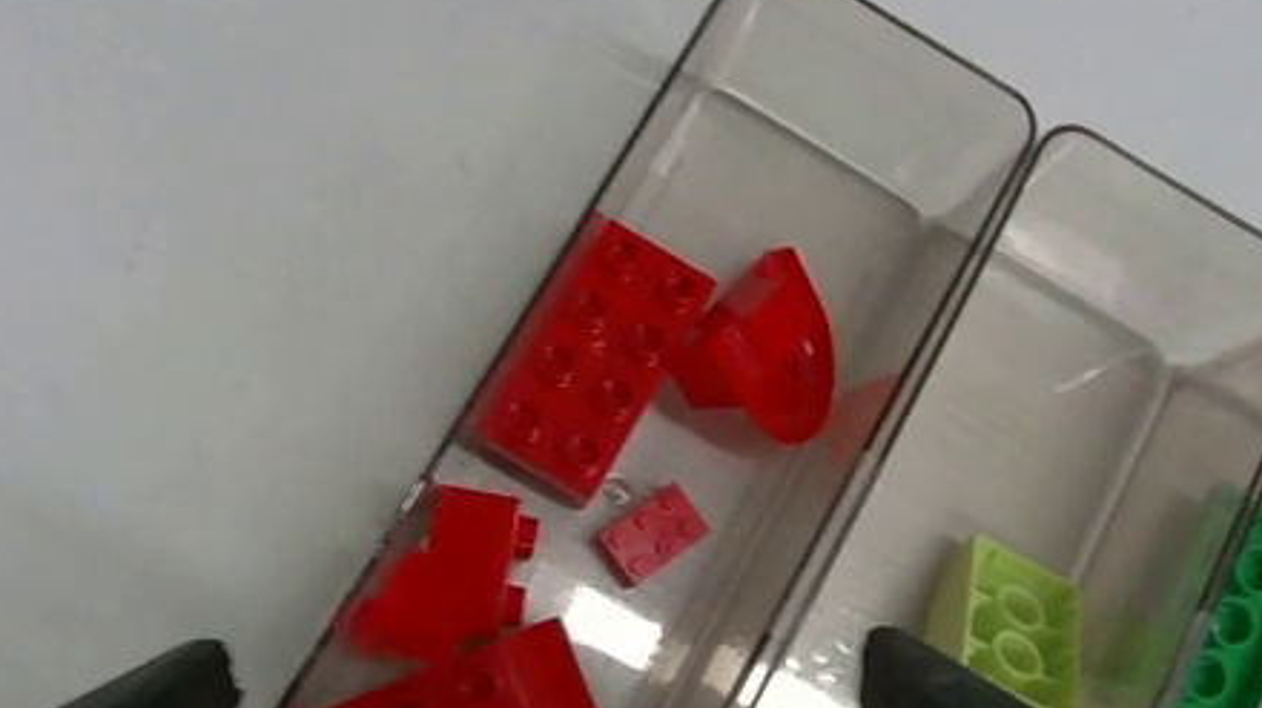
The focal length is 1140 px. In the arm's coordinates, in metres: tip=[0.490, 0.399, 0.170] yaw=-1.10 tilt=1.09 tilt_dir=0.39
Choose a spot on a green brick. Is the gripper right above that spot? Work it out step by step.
Green brick: at (1254, 623)
Going straight down, the gripper lands at: (501, 699)
Error right in the picture ~ 0.196 m
Error up in the picture ~ 0.019 m
Picture right, in the arm's axes = (cos(yaw), sin(yaw)) = (cos(-1.10), sin(-1.10)) = (0.454, -0.891)
Picture up, in the arm's axes = (-sin(yaw), cos(yaw)) = (0.891, 0.454)
Move = error right * picture right + error up * picture up = 0.196 * (0.454, -0.891) + 0.019 * (0.891, 0.454) = (0.106, -0.166) m
Target = tip + move = (0.490, 0.399) + (0.106, -0.166) = (0.596, 0.233) m
Length of the move = sqrt(0.106**2 + (-0.166)**2) = 0.197 m
Lined up (within 0.02 m)? 0.197 >= 0.02, so no
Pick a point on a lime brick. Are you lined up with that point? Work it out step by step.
Lime brick: at (1008, 609)
Going straight down, the gripper lands at: (501, 699)
Error right in the picture ~ 0.129 m
Error up in the picture ~ 0.023 m
Picture right, in the arm's axes = (cos(yaw), sin(yaw)) = (cos(-1.10), sin(-1.10)) = (0.454, -0.891)
Picture up, in the arm's axes = (-sin(yaw), cos(yaw)) = (0.891, 0.454)
Move = error right * picture right + error up * picture up = 0.129 * (0.454, -0.891) + 0.023 * (0.891, 0.454) = (0.079, -0.104) m
Target = tip + move = (0.490, 0.399) + (0.079, -0.104) = (0.569, 0.295) m
Length of the move = sqrt(0.079**2 + (-0.104)**2) = 0.131 m
Lined up (within 0.02 m)? 0.131 >= 0.02, so no
